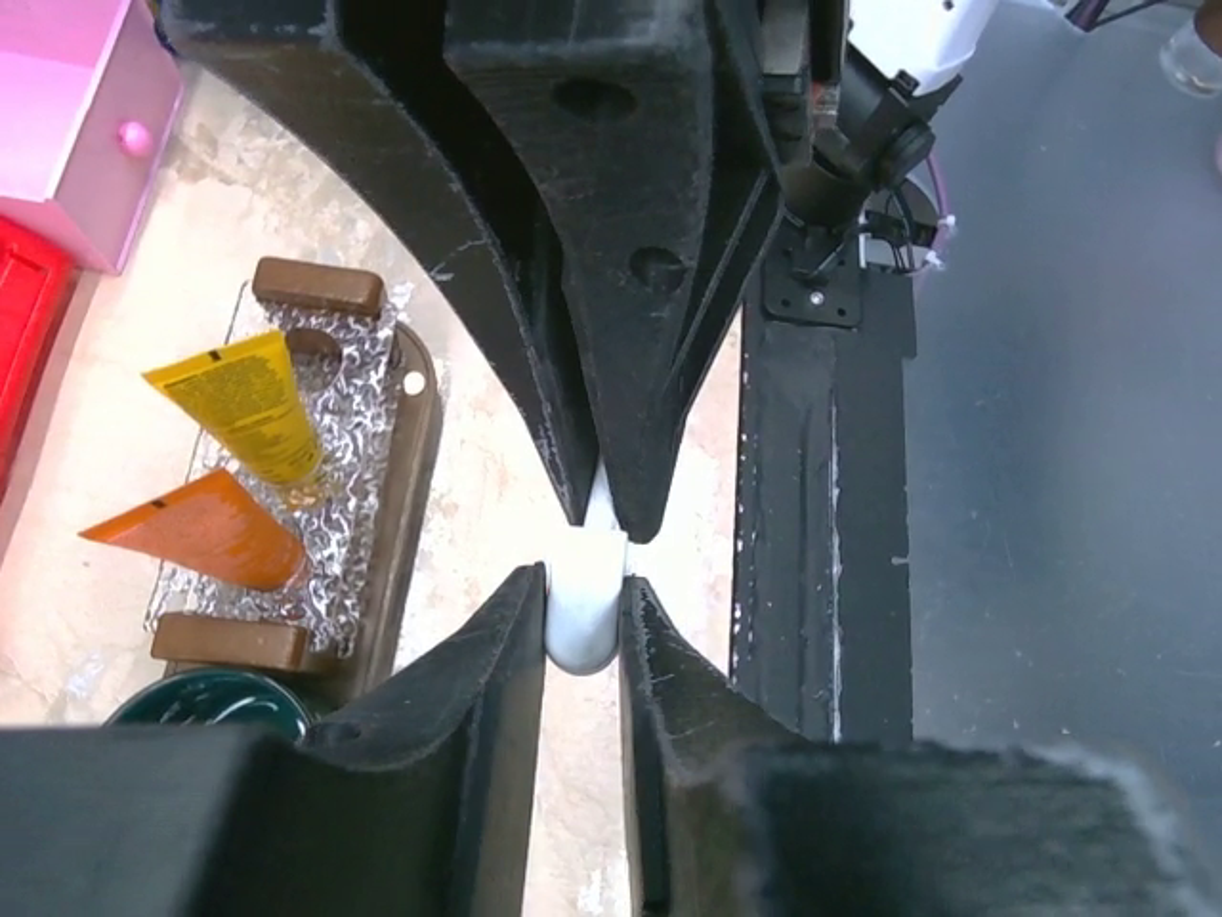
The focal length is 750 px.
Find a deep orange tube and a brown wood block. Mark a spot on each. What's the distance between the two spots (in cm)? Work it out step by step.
Deep orange tube: at (205, 526), depth ≈ 26.1 cm
Brown wood block: at (319, 287), depth ≈ 35.6 cm
Gap across the image ≈ 10.7 cm
Depth gap = 35.6 - 26.1 = 9.5 cm
Distance = sqrt(gap across the image^2 + depth gap^2) = sqrt(10.7^2 + 9.5^2) = 14.3 cm
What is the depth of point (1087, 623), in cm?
47.7
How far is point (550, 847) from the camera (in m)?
0.394
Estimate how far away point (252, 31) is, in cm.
7.0
